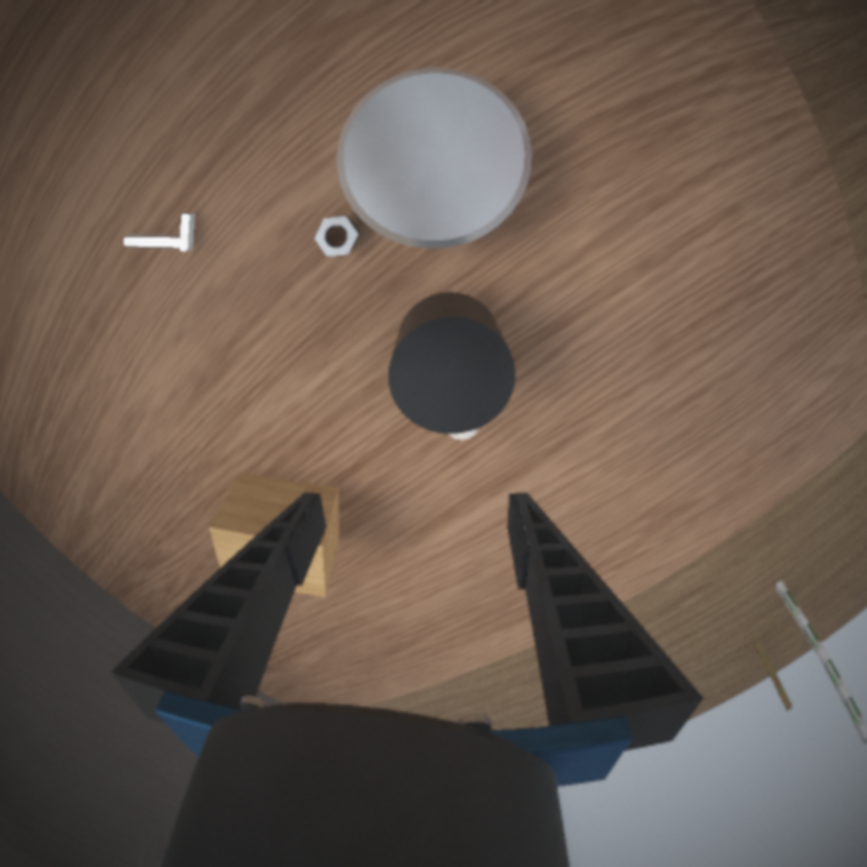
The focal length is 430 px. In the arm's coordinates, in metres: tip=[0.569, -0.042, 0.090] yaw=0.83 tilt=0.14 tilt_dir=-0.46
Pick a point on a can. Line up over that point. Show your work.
Can: at (434, 158)
Going straight down, the gripper lands at: (419, 421)
Gap right in the image ≈ 0.009 m
Gap up in the image ≈ 0.117 m
Image right, in the arm's axes = (cos(yaw), sin(yaw)) = (cos(0.83), sin(0.83)) = (0.675, 0.738)
Image up, in the arm's axes = (-sin(yaw), cos(yaw)) = (-0.738, 0.675)
Move = gap right * image right + gap up * image up = 0.009 * (0.675, 0.738) + 0.117 * (-0.738, 0.675) = (-0.080, 0.086) m
Target = tip + move = (0.569, -0.042) + (-0.080, 0.086) = (0.489, 0.044) m
Distance to move = sqrt((-0.080)^2 + 0.086^2) = 0.117 m
Lined up before the move (within 0.02 m)? 0.117 >= 0.02, so no
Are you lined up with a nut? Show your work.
Nut: at (329, 244)
Going straight down, the gripper lands at: (419, 421)
Gap right in the image ≈ -0.045 m
Gap up in the image ≈ 0.080 m
Image right, in the arm's axes = (cos(yaw), sin(yaw)) = (cos(0.83), sin(0.83)) = (0.675, 0.738)
Image up, in the arm's axes = (-sin(yaw), cos(yaw)) = (-0.738, 0.675)
Move = gap right * image right + gap up * image up = -0.045 * (0.675, 0.738) + 0.080 * (-0.738, 0.675) = (-0.089, 0.021) m
Target = tip + move = (0.569, -0.042) + (-0.089, 0.021) = (0.480, -0.021) m
Distance to move = sqrt((-0.089)^2 + 0.021^2) = 0.091 m
Lined up (within 0.02 m)? 0.091 >= 0.02, so no
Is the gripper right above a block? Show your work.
Block: at (264, 504)
Going straight down, the gripper lands at: (419, 421)
Gap right in the image ≈ -0.104 m
Gap up in the image ≈ -0.070 m
Image right, in the arm's axes = (cos(yaw), sin(yaw)) = (cos(0.83), sin(0.83)) = (0.675, 0.738)
Image up, in the arm's axes = (-sin(yaw), cos(yaw)) = (-0.738, 0.675)
Move = gap right * image right + gap up * image up = -0.104 * (0.675, 0.738) + (-0.070) * (-0.738, 0.675) = (-0.019, -0.124) m
Target = tip + move = (0.569, -0.042) + (-0.019, -0.124) = (0.550, -0.166) m
Distance to move = sqrt((-0.019)^2 + (-0.124)^2) = 0.125 m
Lined up (within 0.02 m)? 0.125 >= 0.02, so no
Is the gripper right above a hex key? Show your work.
Hex key: at (167, 241)
Going straight down, the gripper lands at: (419, 421)
Gap right in the image ≈ -0.142 m
Gap up in the image ≈ 0.096 m
Image right, in the arm's axes = (cos(yaw), sin(yaw)) = (cos(0.83), sin(0.83)) = (0.675, 0.738)
Image up, in the arm's axes = (-sin(yaw), cos(yaw)) = (-0.738, 0.675)
Move = gap right * image right + gap up * image up = -0.142 * (0.675, 0.738) + 0.096 * (-0.738, 0.675) = (-0.167, -0.040) m
Target = tip + move = (0.569, -0.042) + (-0.167, -0.040) = (0.402, -0.082) m
Distance to move = sqrt((-0.167)^2 + (-0.040)^2) = 0.172 m
Lined up (within 0.02 m)? 0.172 >= 0.02, so no
